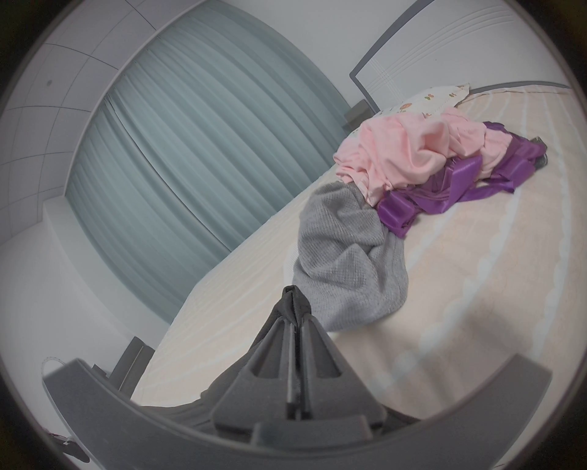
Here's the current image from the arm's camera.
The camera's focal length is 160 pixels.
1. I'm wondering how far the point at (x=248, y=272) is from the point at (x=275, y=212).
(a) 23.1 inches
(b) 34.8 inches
b
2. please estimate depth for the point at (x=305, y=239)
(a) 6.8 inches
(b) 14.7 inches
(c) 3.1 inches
a
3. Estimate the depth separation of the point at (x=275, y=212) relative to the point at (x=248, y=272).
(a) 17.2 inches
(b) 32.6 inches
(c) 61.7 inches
b
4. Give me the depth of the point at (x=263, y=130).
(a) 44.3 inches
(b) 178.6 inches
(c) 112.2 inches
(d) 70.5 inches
a
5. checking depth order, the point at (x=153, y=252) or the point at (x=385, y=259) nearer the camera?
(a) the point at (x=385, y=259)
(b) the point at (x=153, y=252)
a
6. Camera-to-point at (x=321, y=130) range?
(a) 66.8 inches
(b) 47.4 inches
b
